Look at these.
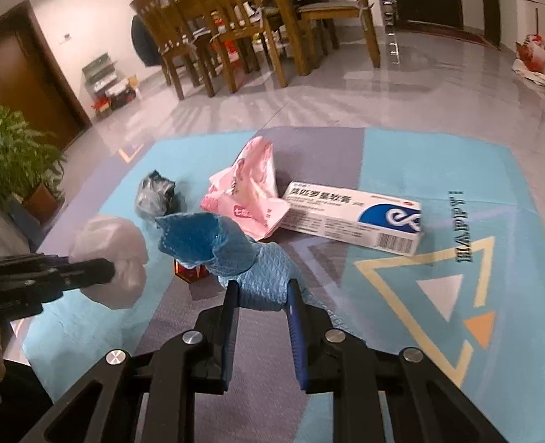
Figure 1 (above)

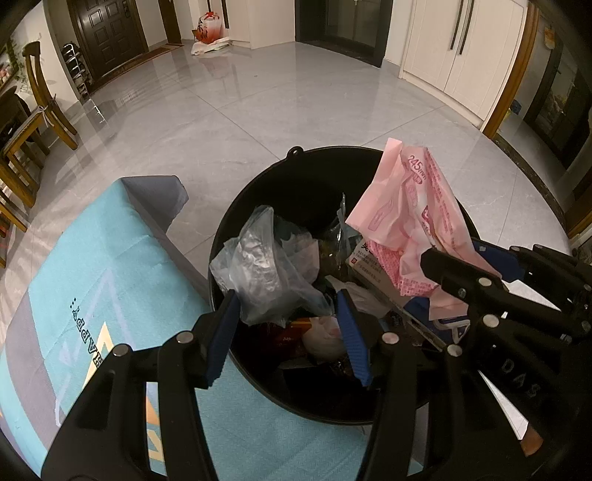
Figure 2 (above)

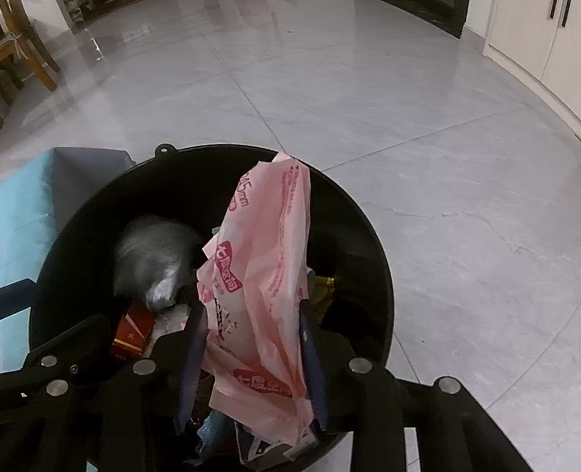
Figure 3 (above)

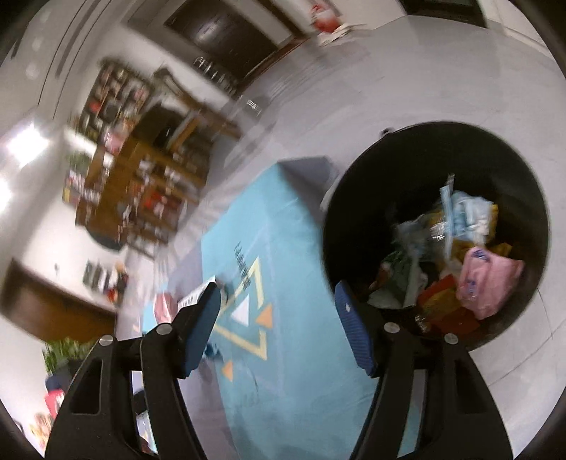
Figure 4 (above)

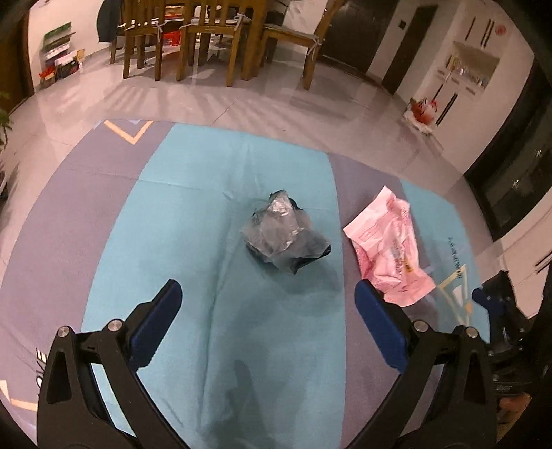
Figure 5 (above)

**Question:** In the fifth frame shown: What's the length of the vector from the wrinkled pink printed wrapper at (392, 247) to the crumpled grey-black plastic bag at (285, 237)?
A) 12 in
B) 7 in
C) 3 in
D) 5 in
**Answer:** D

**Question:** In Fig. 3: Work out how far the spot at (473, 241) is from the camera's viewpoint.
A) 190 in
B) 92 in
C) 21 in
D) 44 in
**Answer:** C

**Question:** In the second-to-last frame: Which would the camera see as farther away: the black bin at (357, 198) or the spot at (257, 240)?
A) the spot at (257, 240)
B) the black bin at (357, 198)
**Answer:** A

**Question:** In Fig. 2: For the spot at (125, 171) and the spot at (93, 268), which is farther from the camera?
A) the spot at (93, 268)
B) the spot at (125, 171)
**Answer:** B

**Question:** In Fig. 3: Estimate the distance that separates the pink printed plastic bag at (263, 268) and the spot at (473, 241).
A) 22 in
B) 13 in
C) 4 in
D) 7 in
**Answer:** A

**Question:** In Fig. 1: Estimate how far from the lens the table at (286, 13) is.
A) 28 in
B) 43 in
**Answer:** B

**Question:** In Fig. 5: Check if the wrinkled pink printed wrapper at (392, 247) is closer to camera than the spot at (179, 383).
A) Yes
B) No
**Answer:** B

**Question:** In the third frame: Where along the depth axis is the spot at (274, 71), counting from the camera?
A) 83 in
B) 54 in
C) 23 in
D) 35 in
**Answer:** D

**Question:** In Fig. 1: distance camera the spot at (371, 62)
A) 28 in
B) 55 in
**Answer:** B

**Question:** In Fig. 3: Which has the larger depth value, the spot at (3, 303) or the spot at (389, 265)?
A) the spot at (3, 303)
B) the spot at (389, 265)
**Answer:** B

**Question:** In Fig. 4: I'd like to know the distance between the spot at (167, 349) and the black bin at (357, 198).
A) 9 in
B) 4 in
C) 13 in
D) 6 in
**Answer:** A

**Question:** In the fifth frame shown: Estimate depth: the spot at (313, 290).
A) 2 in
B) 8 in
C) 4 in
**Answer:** B

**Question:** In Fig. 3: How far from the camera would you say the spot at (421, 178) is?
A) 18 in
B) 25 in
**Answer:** B

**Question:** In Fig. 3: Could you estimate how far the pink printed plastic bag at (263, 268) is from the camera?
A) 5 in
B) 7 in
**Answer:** A

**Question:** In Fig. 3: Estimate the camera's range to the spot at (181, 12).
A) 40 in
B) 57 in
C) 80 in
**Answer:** B

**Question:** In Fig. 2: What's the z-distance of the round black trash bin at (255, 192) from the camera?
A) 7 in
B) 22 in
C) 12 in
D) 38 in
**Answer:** A

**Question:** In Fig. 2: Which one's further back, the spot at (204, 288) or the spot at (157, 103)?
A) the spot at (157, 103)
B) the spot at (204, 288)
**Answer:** A

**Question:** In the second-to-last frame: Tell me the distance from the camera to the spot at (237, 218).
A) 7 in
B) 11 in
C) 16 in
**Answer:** C

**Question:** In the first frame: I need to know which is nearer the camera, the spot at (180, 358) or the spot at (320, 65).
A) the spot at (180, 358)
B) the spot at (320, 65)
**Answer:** A

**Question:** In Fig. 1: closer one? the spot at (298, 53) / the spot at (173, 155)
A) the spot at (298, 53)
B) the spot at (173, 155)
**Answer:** B

